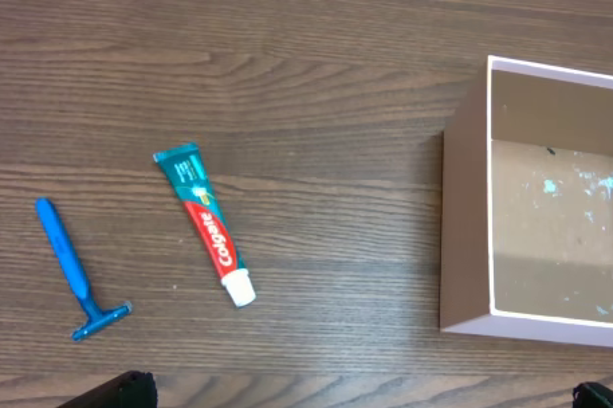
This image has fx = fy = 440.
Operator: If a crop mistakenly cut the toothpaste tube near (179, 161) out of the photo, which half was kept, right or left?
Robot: right
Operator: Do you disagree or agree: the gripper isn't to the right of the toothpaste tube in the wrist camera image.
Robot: disagree
